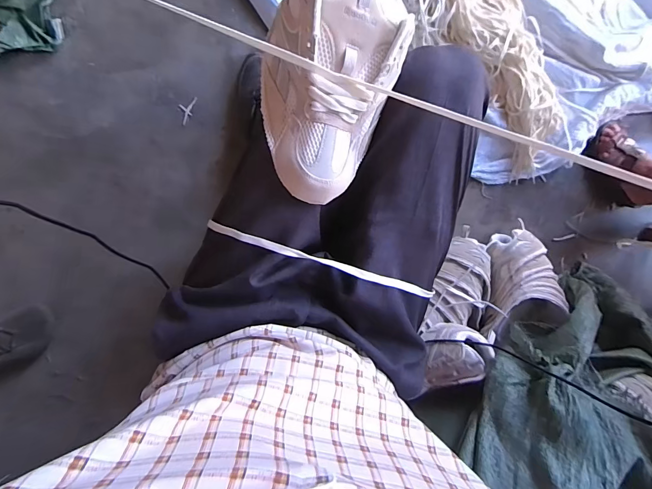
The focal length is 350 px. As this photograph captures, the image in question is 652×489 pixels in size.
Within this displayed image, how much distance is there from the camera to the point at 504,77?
0.81 metres

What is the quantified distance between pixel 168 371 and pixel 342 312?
0.669 ft

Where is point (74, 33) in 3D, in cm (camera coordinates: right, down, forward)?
(-53.2, -44.6, 74.0)

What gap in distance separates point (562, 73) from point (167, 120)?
37.47 inches

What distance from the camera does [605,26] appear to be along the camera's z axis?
2.873 feet

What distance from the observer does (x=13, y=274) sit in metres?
0.82

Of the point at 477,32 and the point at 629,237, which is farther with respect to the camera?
the point at 629,237

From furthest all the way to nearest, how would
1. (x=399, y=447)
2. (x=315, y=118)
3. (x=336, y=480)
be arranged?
(x=315, y=118), (x=399, y=447), (x=336, y=480)

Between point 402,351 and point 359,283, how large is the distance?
109mm

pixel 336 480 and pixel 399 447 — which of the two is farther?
pixel 399 447

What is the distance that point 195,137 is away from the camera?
0.81 meters

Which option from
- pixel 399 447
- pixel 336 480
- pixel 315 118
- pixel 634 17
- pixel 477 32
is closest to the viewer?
pixel 336 480

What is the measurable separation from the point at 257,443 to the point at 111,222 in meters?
0.74

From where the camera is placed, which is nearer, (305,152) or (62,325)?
(305,152)

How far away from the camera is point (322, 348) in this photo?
0.35 m

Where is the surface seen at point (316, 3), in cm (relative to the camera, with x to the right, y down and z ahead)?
(-0.8, -19.6, 28.5)

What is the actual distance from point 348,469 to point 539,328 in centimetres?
67.8

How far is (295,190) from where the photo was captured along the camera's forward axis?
34.7 cm

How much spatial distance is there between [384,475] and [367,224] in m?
0.22

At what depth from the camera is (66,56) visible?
74.7 cm

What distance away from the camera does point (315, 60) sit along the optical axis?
306 millimetres

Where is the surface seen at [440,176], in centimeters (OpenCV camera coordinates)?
(12.0, -7.1, 36.6)

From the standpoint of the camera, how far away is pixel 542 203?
0.92 metres
